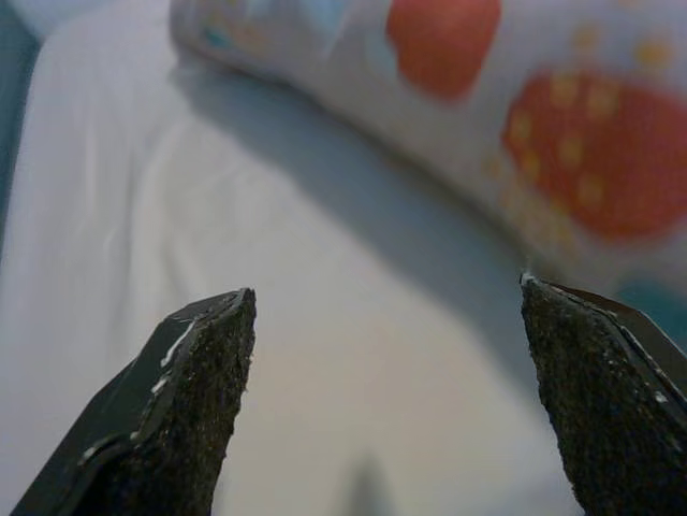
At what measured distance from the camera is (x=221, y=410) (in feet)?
0.27

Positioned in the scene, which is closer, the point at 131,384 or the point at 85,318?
the point at 131,384

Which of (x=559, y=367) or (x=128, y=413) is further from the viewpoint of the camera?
(x=559, y=367)

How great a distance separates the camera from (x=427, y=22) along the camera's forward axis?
0.609 feet

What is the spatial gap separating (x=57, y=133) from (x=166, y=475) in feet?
1.87

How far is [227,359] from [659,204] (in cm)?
13.3

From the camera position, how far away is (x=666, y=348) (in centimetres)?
6.6

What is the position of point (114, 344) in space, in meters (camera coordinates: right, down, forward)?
(-0.152, 0.055, 0.280)

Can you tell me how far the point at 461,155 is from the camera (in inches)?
7.68

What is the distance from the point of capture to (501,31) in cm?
16.0

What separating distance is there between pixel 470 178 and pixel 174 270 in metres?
0.22

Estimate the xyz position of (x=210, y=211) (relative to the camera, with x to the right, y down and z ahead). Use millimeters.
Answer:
(-108, -38, 343)

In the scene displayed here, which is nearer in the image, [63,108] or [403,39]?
[403,39]

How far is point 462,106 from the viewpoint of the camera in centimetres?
18.1

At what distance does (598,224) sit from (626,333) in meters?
0.10

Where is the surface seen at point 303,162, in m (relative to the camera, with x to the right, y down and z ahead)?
(-0.036, -0.078, 0.351)

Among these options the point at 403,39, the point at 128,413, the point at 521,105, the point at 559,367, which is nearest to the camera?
the point at 128,413

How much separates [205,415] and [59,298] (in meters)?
0.31

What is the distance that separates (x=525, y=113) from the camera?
0.522ft

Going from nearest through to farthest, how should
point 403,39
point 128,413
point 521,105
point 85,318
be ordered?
point 128,413, point 521,105, point 403,39, point 85,318

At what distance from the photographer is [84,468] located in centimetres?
5.5

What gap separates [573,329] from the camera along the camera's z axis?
81 millimetres

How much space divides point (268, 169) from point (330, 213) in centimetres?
8.5
